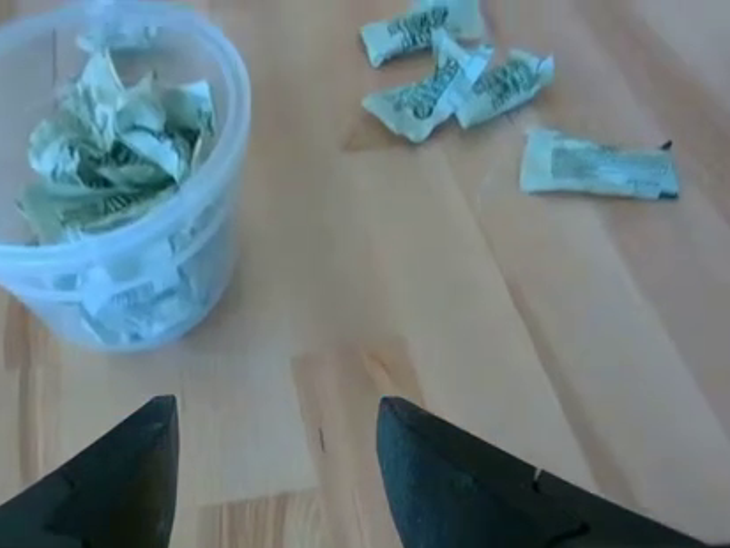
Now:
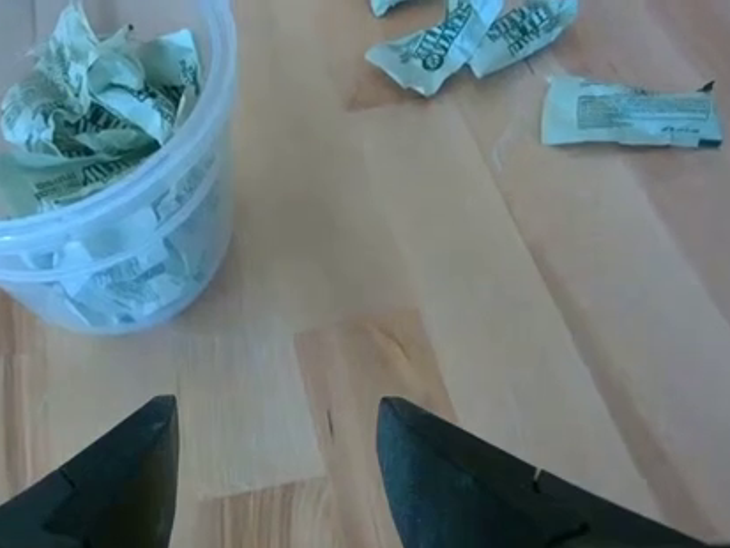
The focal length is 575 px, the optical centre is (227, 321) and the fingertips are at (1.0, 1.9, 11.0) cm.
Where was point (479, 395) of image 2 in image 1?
[459, 416]
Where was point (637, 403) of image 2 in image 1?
[596, 425]
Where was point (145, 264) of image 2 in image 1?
[159, 288]
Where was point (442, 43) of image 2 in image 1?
[432, 95]
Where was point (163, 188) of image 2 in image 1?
[181, 222]
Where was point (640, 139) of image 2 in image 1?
[607, 190]
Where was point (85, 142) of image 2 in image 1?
[106, 175]
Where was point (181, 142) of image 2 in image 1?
[199, 181]
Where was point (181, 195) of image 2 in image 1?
[195, 229]
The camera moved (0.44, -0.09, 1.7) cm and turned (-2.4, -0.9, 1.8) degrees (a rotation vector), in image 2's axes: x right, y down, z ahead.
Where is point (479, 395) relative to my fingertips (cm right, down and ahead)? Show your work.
In image 1: (459, 416)
Lens distortion: small, but there's too little parallax to triangulate reliably
Estimated depth ≈ 17.9 cm
Right of the camera = (x - centre x) · depth / focal length = (479 - 227) · 17.9 / 575 = 7.8 cm
Down from the camera = (y - centre y) · depth / focal length = (395 - 321) · 17.9 / 575 = 2.3 cm
Offset = (right, down, depth) - fingertips = (7.8, 2.3, 17.9) - (1.0, 1.9, 11.0) = (6.8, 0.4, 6.9) cm
Between the fingers? no
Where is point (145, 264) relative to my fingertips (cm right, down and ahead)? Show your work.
In image 1: (159, 288)
Lens distortion: small
Corrected for the turn = (159, 288) rotated by (2.4, 0.9, -1.8) degrees = (167, 266)
Shift in x = 167 - 145 = 22 px
Pixels from centre = 167 - 227 = -60 px
Depth = (focal length · move right - pixels from centre · move ahead) / shift = (575 · 0.44 - (-60) · 1.7) / 22 = (253 - (-102)) / 22 = 355 / 22 = 16.1 cm
Right of the camera = (x - centre x) · depth / focal length = (145 - 227) · 16.1 / 575 = -2.3 cm
Down from the camera = (y - centre y) · depth / focal length = (264 - 321) · 16.1 / 575 = -1.6 cm
Offset = (right, down, depth) - fingertips = (-2.3, -1.6, 16.1) - (1.0, 1.9, 11.0) = (-3.3, -3.5, 5.1) cm
Between the fingers? no
